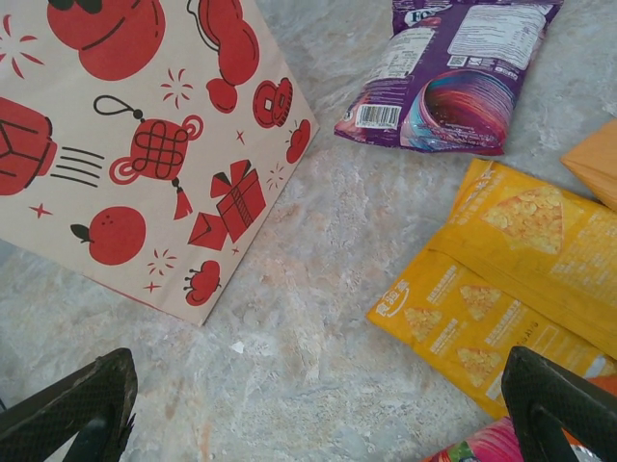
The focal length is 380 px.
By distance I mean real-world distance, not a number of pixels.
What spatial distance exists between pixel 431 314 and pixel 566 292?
6.8cm

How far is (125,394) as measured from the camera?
0.090m

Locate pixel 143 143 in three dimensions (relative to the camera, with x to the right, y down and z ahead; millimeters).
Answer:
(-100, -52, 221)

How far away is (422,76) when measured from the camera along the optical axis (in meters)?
0.280

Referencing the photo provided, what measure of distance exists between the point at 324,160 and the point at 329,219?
0.207 feet

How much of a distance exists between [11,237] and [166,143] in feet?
0.311

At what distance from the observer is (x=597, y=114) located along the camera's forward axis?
246 mm

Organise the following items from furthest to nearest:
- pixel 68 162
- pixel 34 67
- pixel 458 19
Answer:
pixel 458 19, pixel 68 162, pixel 34 67

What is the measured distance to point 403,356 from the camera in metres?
0.230

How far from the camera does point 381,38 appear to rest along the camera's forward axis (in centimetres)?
37.7

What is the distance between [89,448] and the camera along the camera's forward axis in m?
0.080

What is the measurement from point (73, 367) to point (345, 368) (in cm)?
27.6

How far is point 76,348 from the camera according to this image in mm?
365

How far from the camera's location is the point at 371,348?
0.791 ft

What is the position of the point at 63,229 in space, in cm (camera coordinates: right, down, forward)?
(-13.5, -0.1, 20.2)

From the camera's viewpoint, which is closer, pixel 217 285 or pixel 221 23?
pixel 221 23

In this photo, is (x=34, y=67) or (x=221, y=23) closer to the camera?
(x=34, y=67)
